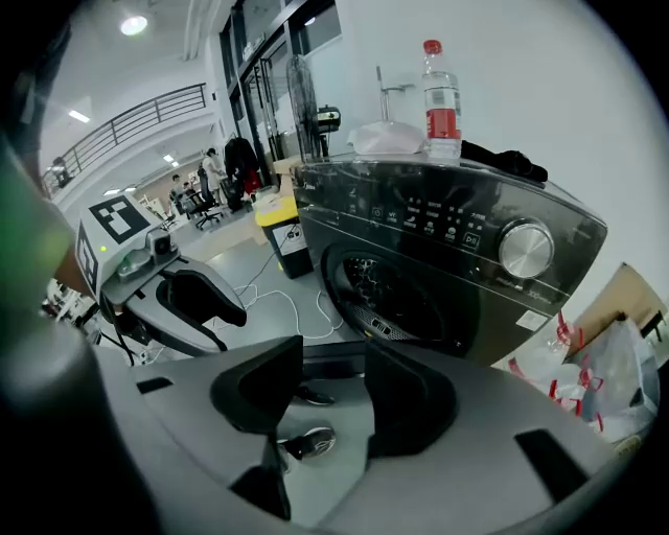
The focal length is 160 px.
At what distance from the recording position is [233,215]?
3.048 m

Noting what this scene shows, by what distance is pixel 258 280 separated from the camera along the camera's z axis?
1306 millimetres

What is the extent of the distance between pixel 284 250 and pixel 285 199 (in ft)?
1.328

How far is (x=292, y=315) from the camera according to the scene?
39.33 inches

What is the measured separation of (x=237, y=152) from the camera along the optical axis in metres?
2.243

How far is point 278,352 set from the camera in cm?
7.2

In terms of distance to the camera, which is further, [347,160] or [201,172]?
[201,172]

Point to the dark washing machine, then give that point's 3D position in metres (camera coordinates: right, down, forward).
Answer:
[439,260], at (0.145, -0.005, 0.201)

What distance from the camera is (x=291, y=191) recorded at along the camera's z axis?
1.441 m

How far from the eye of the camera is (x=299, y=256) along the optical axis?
1164 mm

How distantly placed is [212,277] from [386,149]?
42.7 cm

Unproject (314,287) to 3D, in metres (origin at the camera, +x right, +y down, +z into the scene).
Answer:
(-0.166, 0.172, 1.159)

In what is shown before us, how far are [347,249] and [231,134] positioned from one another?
4475 millimetres

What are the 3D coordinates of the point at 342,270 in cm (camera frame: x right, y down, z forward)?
(1.7, 1.6, 47.0)

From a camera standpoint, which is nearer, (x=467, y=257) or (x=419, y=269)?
(x=467, y=257)

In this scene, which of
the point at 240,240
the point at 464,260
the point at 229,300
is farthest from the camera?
the point at 240,240

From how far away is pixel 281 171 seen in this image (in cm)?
144.4

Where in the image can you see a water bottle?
(440, 99)

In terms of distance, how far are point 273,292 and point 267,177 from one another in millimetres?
2737
